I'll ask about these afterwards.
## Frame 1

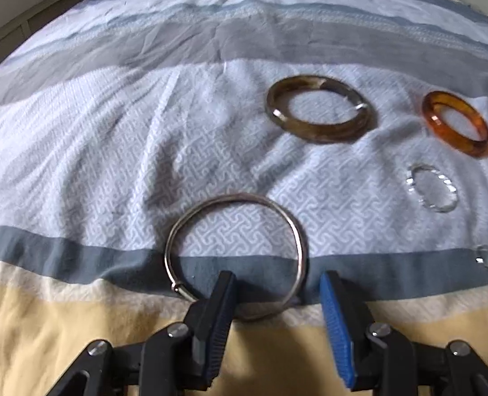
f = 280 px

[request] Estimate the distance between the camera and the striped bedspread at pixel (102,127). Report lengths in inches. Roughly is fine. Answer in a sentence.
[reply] I'd estimate 7 inches.
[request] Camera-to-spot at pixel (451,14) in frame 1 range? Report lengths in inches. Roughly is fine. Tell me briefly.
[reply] Estimated at 18 inches.
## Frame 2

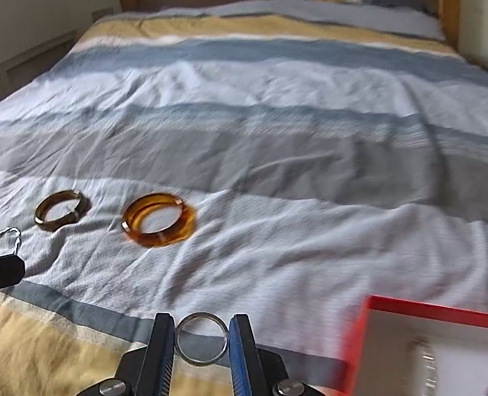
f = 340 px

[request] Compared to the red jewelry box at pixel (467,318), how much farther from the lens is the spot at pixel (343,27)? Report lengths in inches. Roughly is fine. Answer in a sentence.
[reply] The gap is 39 inches.
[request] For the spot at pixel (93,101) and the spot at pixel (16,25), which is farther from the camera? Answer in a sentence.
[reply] The spot at pixel (16,25) is farther.
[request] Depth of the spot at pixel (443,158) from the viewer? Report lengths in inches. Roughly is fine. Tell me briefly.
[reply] About 17 inches from the camera.
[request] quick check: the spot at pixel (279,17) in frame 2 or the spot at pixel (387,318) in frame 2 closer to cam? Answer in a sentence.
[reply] The nearer one is the spot at pixel (387,318) in frame 2.
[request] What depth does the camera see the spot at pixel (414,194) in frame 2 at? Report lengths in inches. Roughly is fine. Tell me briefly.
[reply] Close to 14 inches.
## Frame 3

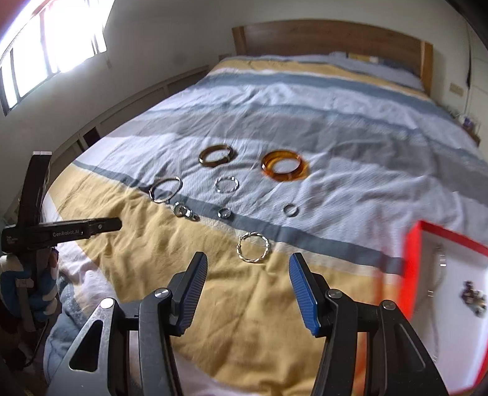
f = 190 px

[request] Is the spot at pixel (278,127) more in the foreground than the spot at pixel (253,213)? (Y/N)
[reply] N
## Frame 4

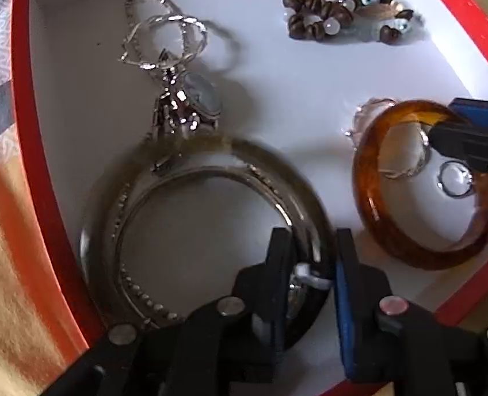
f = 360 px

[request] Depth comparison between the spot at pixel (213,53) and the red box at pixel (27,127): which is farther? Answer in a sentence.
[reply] The spot at pixel (213,53) sits farther back.
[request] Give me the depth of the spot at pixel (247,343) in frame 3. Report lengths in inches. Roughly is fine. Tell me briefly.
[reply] Looks like 6 inches.
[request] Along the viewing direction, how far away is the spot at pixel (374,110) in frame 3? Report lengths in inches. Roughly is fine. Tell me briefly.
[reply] Approximately 19 inches.
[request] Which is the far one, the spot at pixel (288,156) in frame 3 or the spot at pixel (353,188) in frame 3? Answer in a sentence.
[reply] That would be the spot at pixel (288,156) in frame 3.
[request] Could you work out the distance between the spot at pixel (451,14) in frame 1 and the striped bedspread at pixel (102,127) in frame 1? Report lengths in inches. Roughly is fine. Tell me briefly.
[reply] Roughly 33 inches in a straight line.
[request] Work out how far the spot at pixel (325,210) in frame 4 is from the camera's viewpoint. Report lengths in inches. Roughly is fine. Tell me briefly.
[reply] Somewhere near 5 inches.
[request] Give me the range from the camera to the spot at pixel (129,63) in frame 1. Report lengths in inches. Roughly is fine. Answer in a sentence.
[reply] It's 10 inches away.
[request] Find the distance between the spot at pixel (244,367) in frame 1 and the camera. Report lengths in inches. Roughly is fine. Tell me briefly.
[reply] Roughly 4 inches from the viewpoint.
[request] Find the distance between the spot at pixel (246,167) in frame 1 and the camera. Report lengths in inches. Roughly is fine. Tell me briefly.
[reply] Looks like 6 inches.
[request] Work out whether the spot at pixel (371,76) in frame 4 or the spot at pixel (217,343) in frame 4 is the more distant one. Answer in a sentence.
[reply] The spot at pixel (371,76) in frame 4 is deeper.
